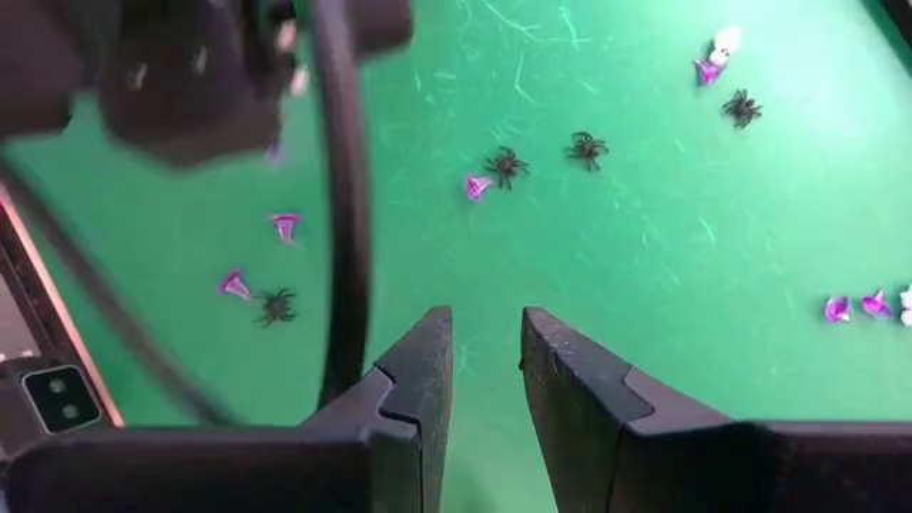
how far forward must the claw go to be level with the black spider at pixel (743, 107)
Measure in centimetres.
Around 31.2cm forward.

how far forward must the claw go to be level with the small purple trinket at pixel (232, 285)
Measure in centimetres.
Around 21.0cm forward.

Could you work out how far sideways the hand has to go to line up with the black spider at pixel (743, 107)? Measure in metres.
About 0.233m to the right.

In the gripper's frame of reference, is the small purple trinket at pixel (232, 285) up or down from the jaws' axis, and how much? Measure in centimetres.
It's 8.4cm down in the gripper's frame.

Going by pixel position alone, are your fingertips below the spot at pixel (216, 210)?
Yes.

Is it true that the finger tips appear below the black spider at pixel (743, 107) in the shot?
Yes.

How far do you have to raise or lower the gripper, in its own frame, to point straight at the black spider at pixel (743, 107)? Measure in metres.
The gripper should go 0.034m up.

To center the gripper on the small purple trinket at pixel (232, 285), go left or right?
Should be left.

